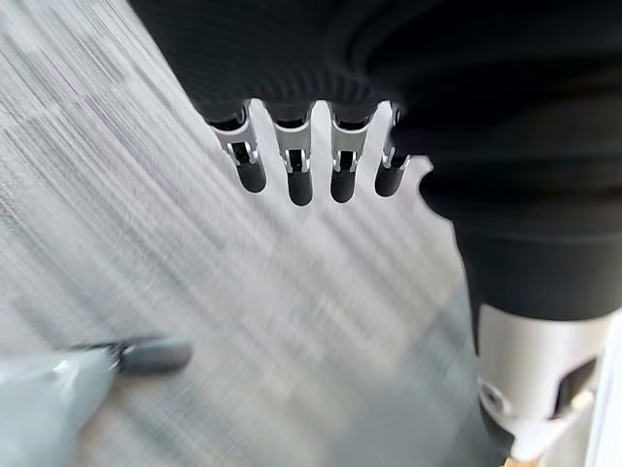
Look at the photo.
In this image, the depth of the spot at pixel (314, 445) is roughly 55.0cm.
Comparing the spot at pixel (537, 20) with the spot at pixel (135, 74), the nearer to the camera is the spot at pixel (537, 20).
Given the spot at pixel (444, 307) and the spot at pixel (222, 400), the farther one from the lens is the spot at pixel (444, 307).
